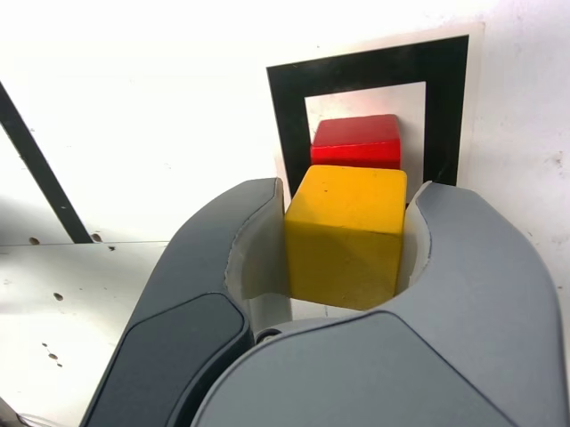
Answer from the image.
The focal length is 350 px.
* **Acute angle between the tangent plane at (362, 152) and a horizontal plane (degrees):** 11
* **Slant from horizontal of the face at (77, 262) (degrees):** 0
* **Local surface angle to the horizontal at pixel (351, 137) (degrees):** 89
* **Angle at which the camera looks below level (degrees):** 56
